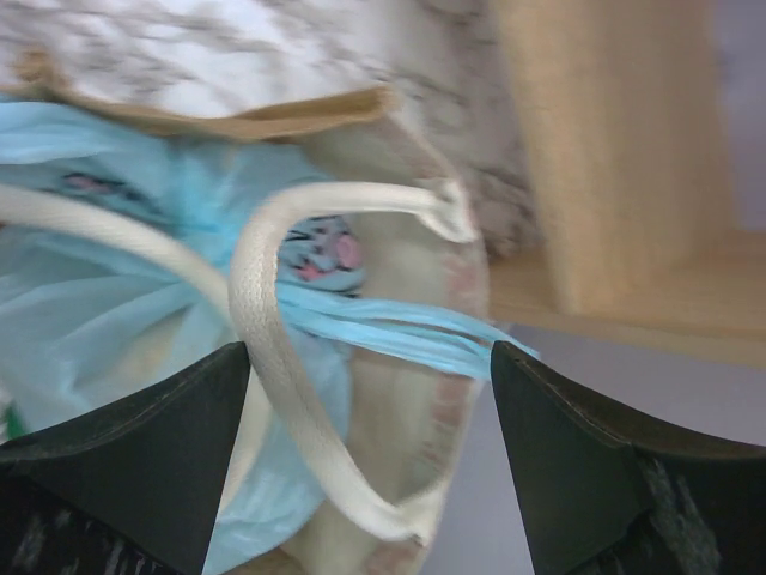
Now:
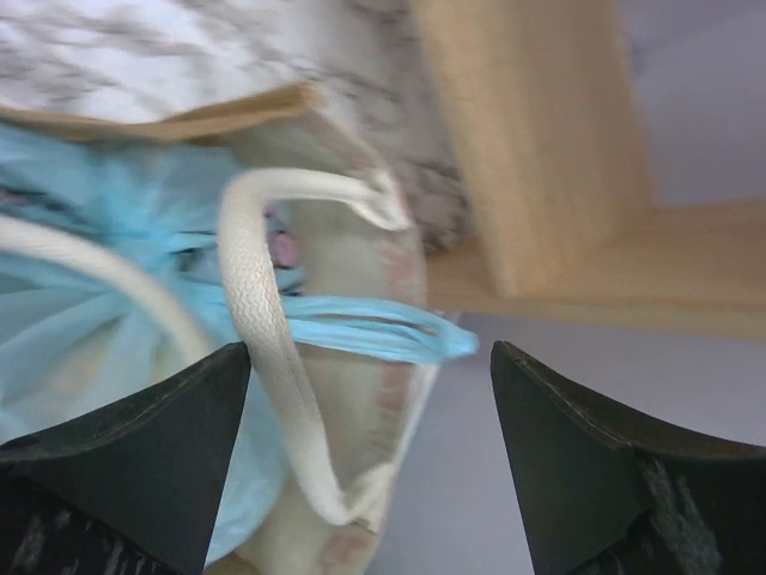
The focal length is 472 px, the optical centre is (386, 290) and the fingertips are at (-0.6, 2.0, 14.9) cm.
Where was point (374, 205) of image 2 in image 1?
[440, 216]
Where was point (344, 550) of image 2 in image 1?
[390, 560]
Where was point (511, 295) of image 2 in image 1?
[575, 312]
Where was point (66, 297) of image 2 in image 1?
[138, 286]
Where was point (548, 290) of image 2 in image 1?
[615, 310]
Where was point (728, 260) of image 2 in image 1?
out of view
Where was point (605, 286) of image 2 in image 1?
[678, 312]
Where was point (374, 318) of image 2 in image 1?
[432, 326]
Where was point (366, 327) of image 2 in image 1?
[424, 335]
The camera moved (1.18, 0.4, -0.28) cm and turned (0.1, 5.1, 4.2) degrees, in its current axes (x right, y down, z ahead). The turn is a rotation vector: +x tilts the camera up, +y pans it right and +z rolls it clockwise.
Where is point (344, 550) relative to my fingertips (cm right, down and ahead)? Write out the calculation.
Same point in image 1: (390, 560)
Lens distortion: small
Without the rotation = (390, 560) rotated by (-0.1, -5.1, -4.2) degrees = (368, 562)
Parallax in x = 368 − 344 = 24 px
Pixels from centre = 368 − 386 = -18 px
Depth = (focal length × move right − pixels from centre × move ahead) / parallax = (472 × 1.18 − (-18) × (-0.28)) / 24 = (556.96 − 5.04) / 24 = 551.92 / 24 = 23.0 cm
Right of the camera = (x − centre x) × depth / focal length = (344 − 386) × 23.0 / 472 = -2.0 cm
Down from the camera = (y − centre y) × depth / focal length = (550 − 290) × 23.0 / 472 = 12.7 cm
Offset = (right, down, depth) − fingertips = (-2.0, 12.7, 23.0) − (-0.6, 2.0, 14.9) = (-1.4, 10.7, 8.1) cm
Between the fingers? no
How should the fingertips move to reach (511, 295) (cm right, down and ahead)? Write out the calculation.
Same point in image 1: (575, 312)
Lens distortion: small
Without the rotation = (575, 312) rotated by (-0.1, -5.1, -4.2) degrees = (529, 300)
Parallax in x = 529 − 511 = 18 px
Pixels from centre = 529 − 386 = 143 px
Depth = (focal length × move right − pixels from centre × move ahead) / parallax = (472 × 1.18 − 143 × (-0.28)) / 18 = (556.96 − (-40.04)) / 18 = 597 / 18 = 33.2 cm
Right of the camera = (x − centre x) × depth / focal length = (511 − 386) × 33.2 / 472 = 8.8 cm
Down from the camera = (y − centre y) × depth / focal length = (295 − 290) × 33.2 / 472 = 0.4 cm
Offset = (right, down, depth) − fingertips = (8.8, 0.4, 33.2) − (-0.6, 2.0, 14.9) = (9.4, -1.6, 18.3) cm
Between the fingers? no
